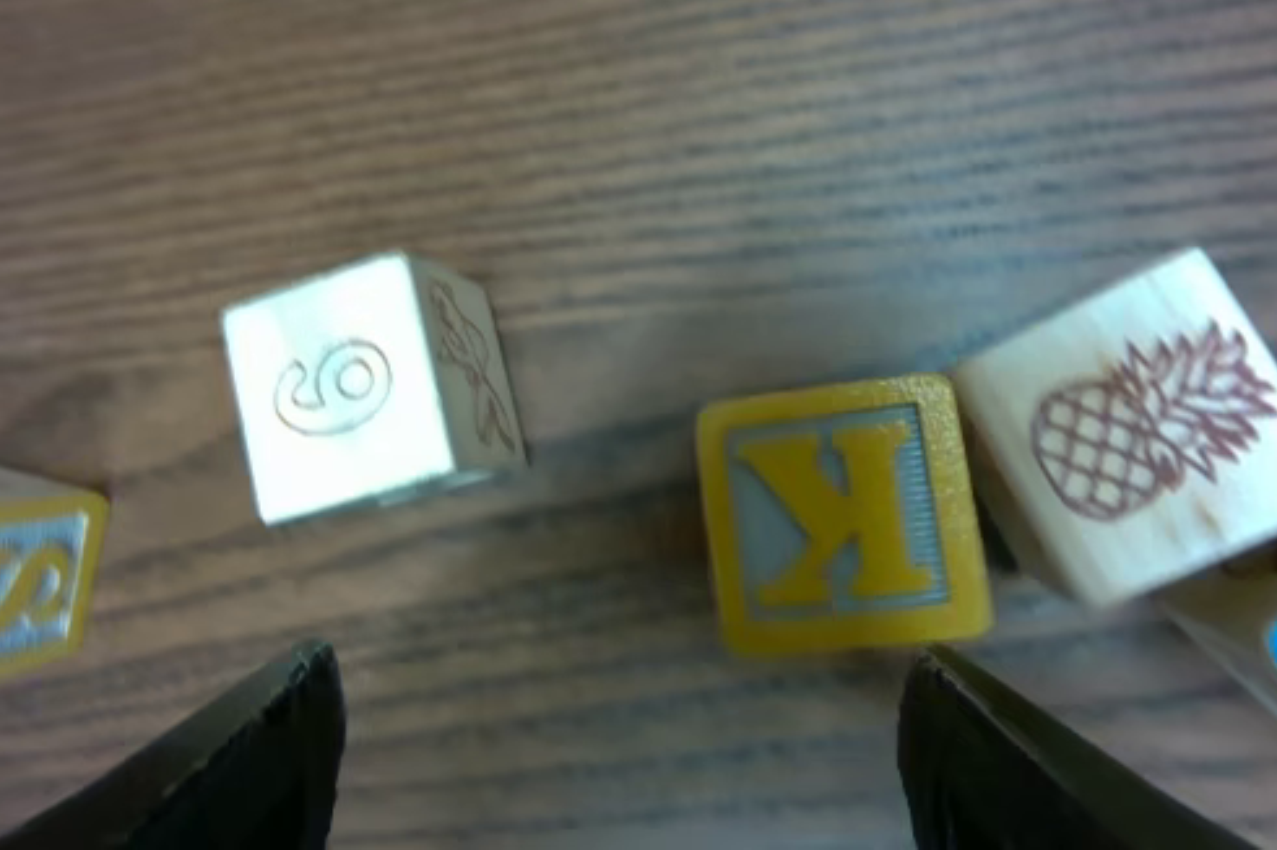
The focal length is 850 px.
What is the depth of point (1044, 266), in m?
0.12
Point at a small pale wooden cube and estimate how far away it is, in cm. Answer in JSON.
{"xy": [1153, 456], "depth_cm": 9.0}
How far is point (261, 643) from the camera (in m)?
0.14
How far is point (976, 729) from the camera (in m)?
0.08
